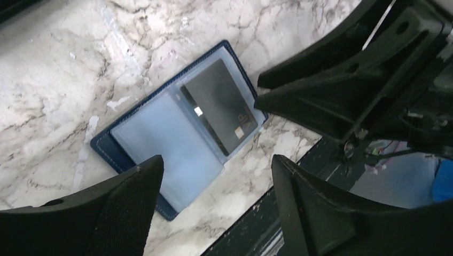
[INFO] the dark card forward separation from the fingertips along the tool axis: 9.0 cm
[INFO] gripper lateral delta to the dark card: 0.8 cm to the left
